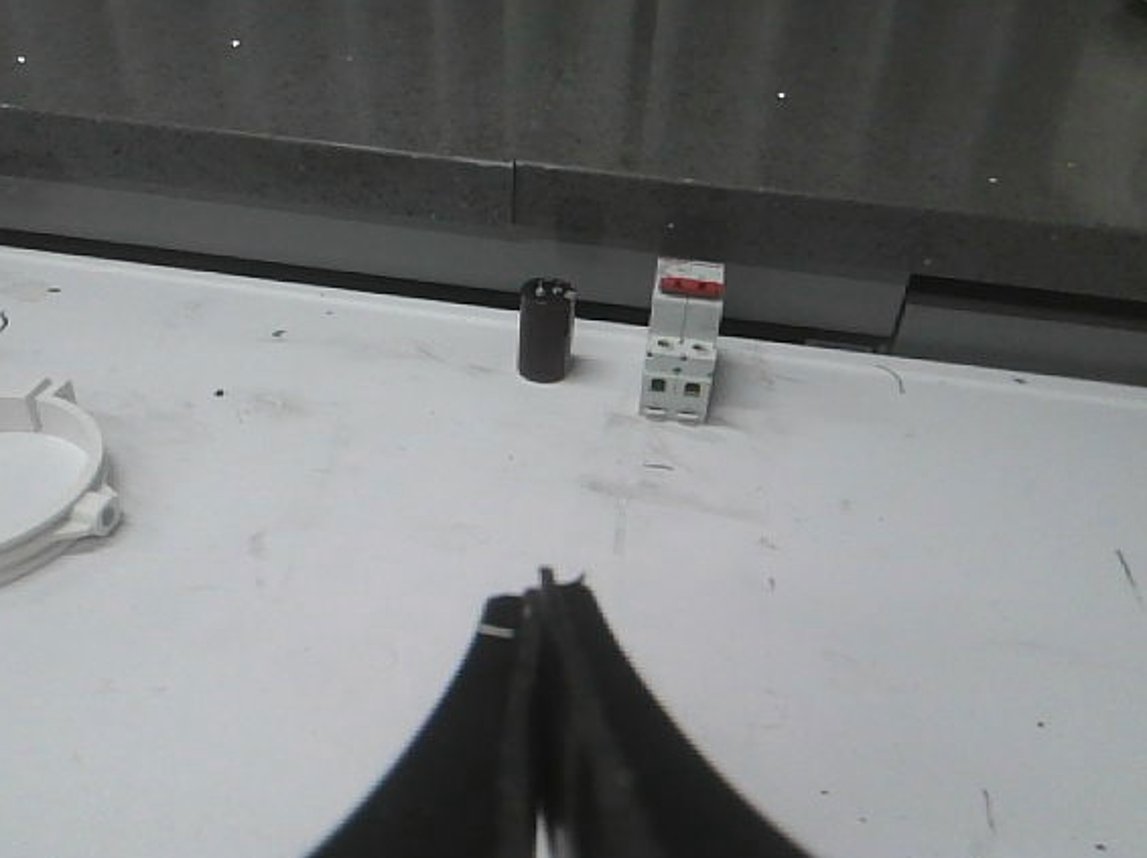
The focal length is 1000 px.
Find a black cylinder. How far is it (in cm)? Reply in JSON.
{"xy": [547, 301], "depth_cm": 52.1}
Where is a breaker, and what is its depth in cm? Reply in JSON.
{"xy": [683, 321], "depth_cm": 50.3}
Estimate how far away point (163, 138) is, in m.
0.583
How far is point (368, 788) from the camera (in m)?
0.342
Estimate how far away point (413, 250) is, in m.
0.608
